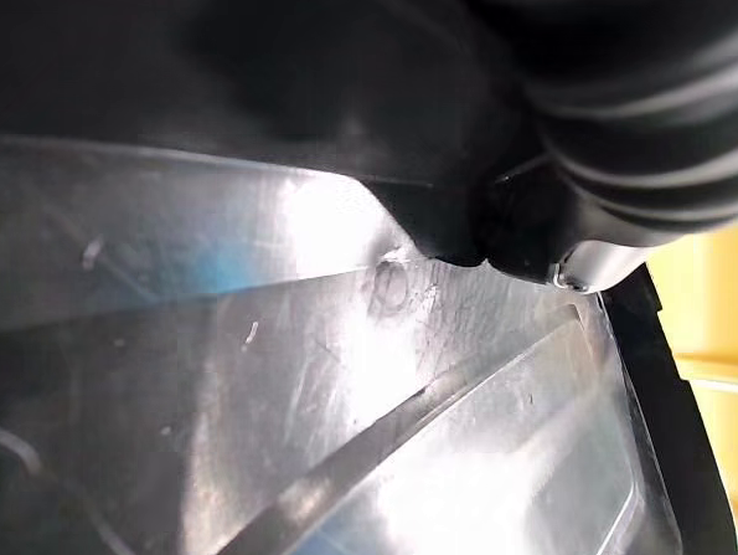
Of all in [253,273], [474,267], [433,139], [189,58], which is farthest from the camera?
[474,267]

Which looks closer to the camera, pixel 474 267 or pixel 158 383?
pixel 158 383

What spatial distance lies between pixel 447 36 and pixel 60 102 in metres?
0.053

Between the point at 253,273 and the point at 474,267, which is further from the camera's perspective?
the point at 474,267

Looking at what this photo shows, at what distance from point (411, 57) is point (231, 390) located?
0.212ft

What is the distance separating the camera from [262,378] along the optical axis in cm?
6.9

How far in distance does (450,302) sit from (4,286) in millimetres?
90

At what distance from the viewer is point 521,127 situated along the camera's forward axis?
90 mm

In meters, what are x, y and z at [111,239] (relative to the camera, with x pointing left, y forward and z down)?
(0.036, 0.054, -0.005)

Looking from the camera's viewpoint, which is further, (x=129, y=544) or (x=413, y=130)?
(x=413, y=130)

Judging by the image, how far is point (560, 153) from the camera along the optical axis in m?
0.067

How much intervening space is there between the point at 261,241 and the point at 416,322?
4.8 cm

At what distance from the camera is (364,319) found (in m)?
0.089

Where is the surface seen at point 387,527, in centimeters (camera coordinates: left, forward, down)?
(-0.5, 9.4, 6.2)

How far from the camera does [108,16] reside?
0.041 meters

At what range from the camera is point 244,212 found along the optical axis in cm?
6.7

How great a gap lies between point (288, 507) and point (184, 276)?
49mm

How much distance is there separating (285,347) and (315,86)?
47 millimetres

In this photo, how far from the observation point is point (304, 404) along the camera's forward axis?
76mm

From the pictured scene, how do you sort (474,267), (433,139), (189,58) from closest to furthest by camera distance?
(189,58) < (433,139) < (474,267)

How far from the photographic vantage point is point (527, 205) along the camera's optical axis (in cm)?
9.4

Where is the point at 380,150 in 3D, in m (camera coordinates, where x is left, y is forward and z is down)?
(-0.003, 0.084, -0.028)

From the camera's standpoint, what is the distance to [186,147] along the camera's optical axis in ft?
0.200
